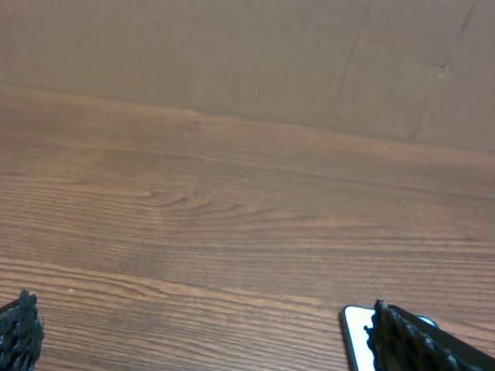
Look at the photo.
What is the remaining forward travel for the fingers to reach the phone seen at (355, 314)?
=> 13.6 centimeters
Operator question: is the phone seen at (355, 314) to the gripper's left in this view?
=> no
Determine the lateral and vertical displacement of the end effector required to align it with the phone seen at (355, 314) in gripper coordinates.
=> 11.6 centimeters to the right, 13.4 centimeters down
